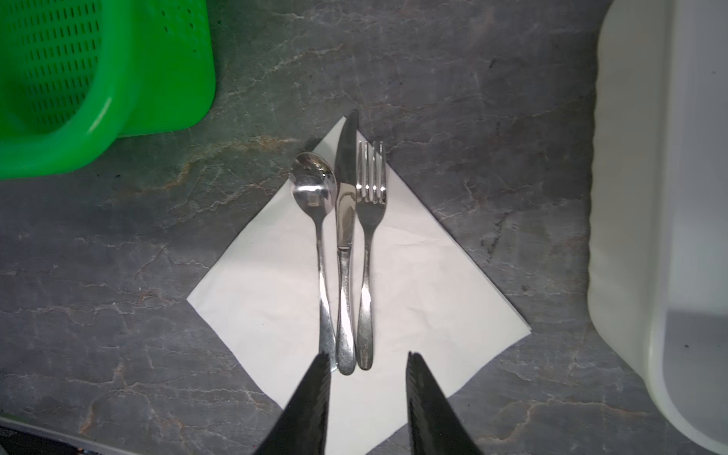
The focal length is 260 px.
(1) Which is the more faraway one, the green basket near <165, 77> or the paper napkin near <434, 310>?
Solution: the paper napkin
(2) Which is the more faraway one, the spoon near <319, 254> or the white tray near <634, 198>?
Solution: the spoon
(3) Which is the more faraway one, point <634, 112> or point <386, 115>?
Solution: point <386, 115>
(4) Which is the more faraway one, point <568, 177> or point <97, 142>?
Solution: point <568, 177>
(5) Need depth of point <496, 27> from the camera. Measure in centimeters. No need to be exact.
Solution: ~16 centimeters
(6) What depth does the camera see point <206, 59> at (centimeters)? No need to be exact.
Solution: ~18 centimeters
